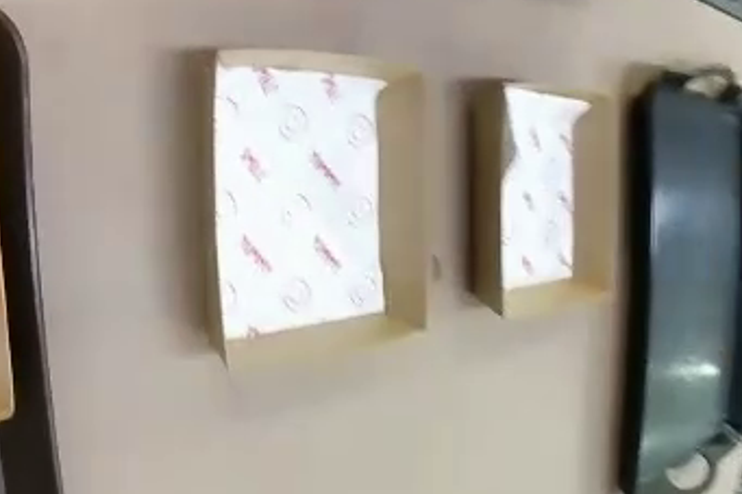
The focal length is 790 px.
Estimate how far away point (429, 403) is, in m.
0.484
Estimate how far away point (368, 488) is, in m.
0.462
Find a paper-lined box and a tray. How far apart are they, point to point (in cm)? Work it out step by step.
Paper-lined box: at (316, 136), depth ~ 39.9 cm
Tray: at (697, 129), depth ~ 66.0 cm
Gap across the image ~ 36.7 cm
Depth gap = 66.0 - 39.9 = 26.1 cm
Distance = sqrt(gap across the image**2 + depth gap**2) = sqrt(36.7**2 + 26.1**2) = 45.0 cm
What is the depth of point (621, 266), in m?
0.608
